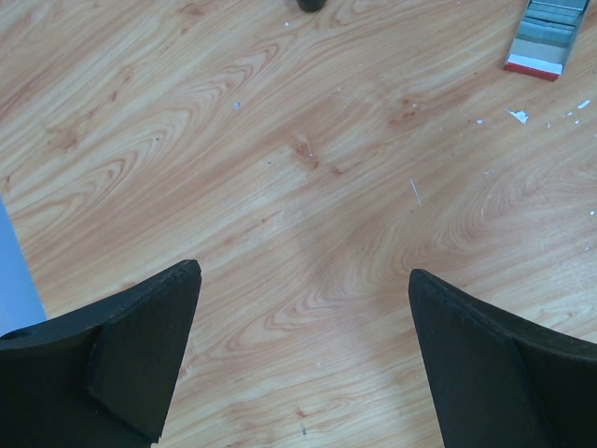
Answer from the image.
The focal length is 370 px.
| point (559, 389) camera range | 6.0 centimeters |
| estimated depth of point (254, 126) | 32.5 centimeters |
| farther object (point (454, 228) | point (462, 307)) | Point (454, 228) |
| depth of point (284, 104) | 31.8 centimeters |
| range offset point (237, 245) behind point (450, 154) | 4.3 centimeters |
